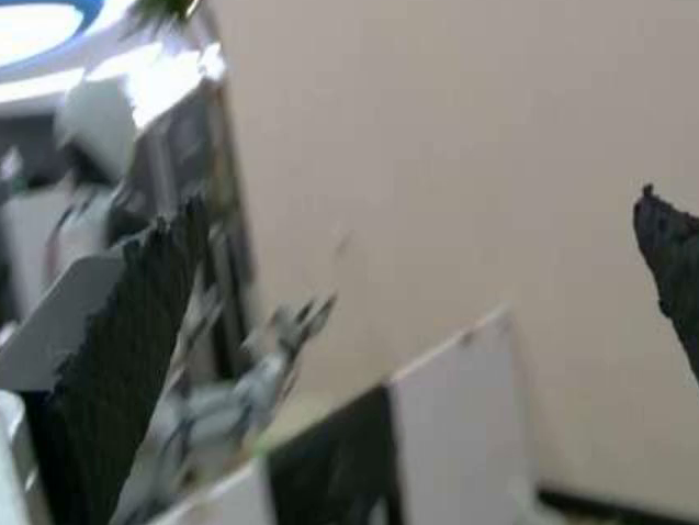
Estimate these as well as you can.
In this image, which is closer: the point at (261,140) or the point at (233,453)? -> The point at (233,453).
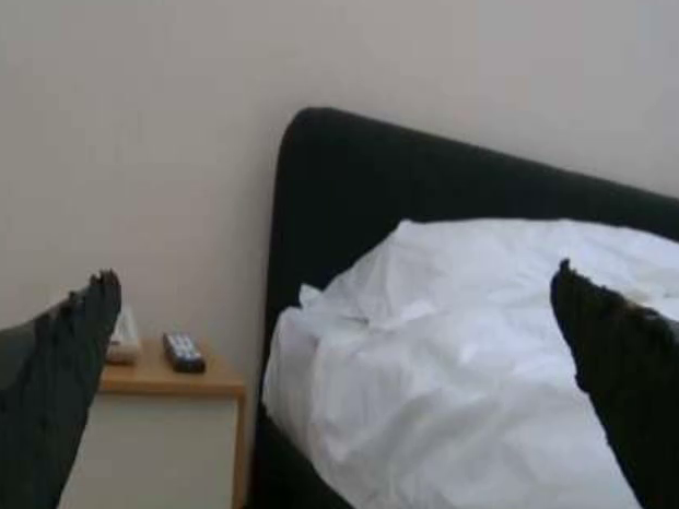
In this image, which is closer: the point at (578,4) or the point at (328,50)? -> The point at (328,50).
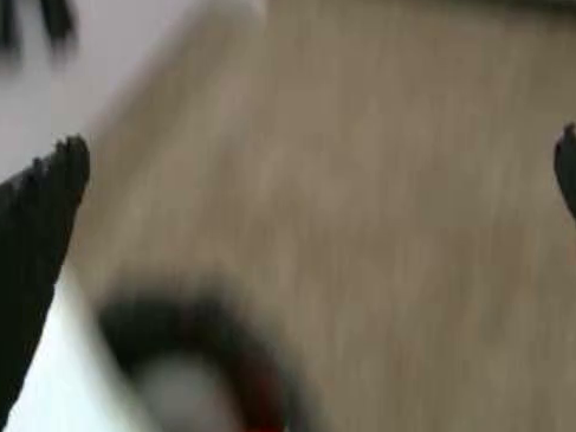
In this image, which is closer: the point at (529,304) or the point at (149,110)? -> The point at (529,304).
